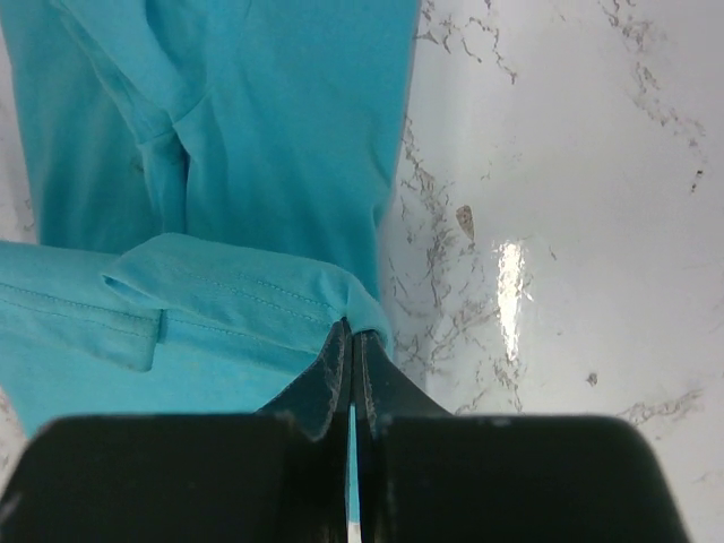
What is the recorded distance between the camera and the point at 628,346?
199 millimetres

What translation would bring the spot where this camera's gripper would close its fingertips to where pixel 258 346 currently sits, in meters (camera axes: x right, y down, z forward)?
(-0.035, 0.006, 0.011)

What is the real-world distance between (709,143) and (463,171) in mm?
97

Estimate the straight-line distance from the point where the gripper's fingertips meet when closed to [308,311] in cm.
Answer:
1.8

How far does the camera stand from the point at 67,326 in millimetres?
164

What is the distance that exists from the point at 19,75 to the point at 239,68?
120 mm

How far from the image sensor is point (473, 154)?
19.3 cm

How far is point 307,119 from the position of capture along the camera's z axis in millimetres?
193

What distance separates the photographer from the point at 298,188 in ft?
0.657

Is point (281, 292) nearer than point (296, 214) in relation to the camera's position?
Yes

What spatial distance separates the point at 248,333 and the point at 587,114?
16.1 centimetres

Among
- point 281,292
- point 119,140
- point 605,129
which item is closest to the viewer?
point 281,292

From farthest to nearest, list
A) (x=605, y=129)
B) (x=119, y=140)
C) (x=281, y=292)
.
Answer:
(x=119, y=140), (x=605, y=129), (x=281, y=292)

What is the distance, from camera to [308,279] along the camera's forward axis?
0.504 feet

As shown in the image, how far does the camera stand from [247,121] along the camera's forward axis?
19.6 centimetres

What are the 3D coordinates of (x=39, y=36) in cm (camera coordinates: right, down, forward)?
(-15.4, -11.3, 21.0)

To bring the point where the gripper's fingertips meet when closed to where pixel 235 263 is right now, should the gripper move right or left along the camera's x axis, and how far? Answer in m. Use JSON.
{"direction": "left", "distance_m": 0.043}

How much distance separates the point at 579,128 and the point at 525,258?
0.192 feet

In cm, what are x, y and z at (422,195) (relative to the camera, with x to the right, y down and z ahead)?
(2.8, -3.5, 20.1)

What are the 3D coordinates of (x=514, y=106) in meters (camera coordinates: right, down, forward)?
(0.065, -0.070, 0.185)

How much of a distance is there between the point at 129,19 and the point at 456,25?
0.134 meters

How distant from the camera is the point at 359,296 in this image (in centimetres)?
14.7

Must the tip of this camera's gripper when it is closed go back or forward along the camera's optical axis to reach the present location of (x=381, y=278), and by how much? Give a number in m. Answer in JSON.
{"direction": "forward", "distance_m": 0.064}

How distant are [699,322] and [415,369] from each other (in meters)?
0.127

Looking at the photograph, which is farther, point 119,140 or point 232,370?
point 119,140

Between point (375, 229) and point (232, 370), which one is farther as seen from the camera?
point (375, 229)

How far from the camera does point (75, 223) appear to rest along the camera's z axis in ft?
0.750
